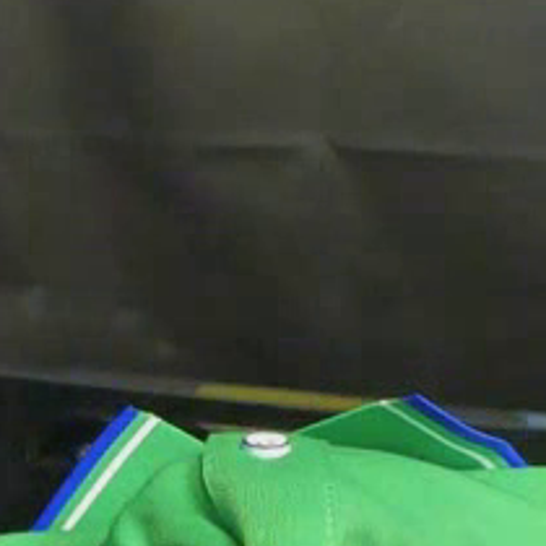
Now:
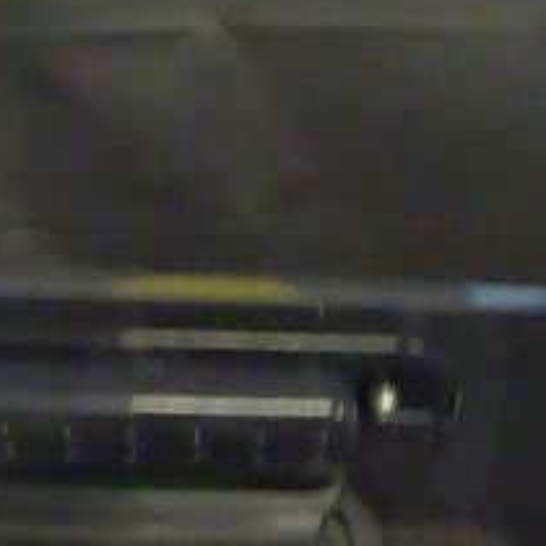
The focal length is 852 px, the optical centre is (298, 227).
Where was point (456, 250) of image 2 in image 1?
[530, 366]
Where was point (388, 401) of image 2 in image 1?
moved
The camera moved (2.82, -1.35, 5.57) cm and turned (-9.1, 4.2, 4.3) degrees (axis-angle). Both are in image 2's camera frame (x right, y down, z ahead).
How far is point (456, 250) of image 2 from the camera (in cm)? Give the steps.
Same point in image 1: (530, 366)
Lens distortion: too large to triangulate
Estimated depth ≈ 82.8 cm
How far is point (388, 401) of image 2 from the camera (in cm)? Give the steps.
Same point in image 1: it moved, so can't triangulate
Estimated depth ≈ 29.4 cm
